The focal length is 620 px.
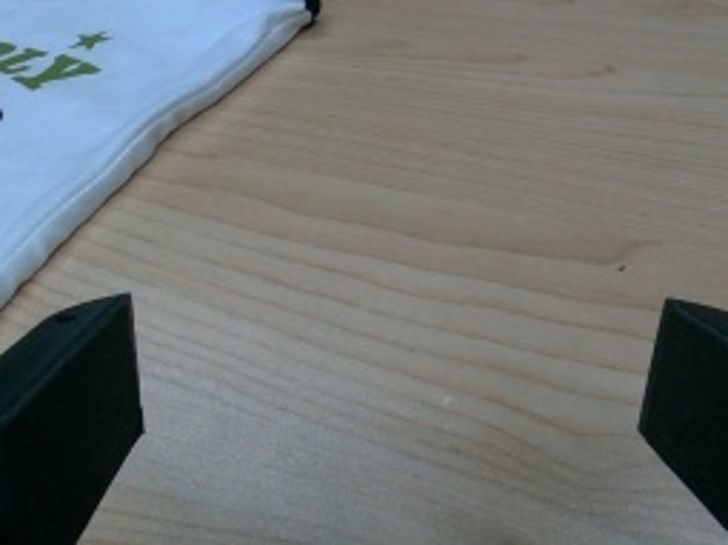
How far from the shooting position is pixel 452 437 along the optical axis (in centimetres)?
13.3

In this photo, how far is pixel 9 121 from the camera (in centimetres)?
22.1

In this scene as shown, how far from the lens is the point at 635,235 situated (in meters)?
0.175

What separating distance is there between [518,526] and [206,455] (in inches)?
2.55

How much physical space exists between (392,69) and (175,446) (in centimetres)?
17.1

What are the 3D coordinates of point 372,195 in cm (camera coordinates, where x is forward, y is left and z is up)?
(19.0, -0.2, 2.3)

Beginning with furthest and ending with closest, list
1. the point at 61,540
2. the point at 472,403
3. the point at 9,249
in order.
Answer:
the point at 9,249 > the point at 472,403 > the point at 61,540

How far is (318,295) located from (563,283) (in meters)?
0.064

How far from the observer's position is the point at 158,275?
16.8 centimetres

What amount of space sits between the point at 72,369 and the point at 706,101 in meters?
0.226

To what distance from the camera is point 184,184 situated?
197 mm

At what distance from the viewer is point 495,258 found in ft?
0.559

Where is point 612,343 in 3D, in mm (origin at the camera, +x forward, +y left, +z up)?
(149, -58, -17)

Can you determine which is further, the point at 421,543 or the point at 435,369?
the point at 435,369

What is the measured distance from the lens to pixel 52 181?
0.632 ft

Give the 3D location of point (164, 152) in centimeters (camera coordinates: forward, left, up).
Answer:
(20.9, 6.8, 4.1)

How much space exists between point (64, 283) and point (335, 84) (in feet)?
0.413

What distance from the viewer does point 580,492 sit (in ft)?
0.405

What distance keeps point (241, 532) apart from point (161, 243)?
0.295ft

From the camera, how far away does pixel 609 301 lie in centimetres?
15.8

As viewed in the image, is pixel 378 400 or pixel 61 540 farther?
pixel 378 400

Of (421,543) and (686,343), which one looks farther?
(421,543)

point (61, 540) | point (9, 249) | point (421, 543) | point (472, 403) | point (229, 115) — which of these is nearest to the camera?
point (61, 540)
